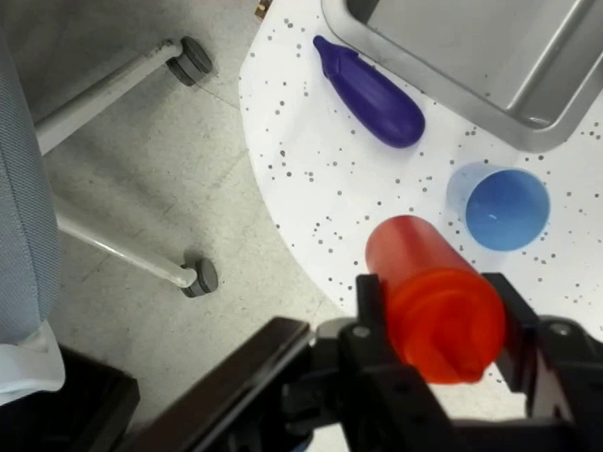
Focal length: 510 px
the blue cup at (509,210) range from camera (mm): 281
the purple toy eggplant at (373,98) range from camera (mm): 304
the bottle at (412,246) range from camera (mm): 168
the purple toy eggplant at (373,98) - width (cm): 2.8
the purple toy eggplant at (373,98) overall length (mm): 88
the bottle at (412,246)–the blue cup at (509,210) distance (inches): 5.2
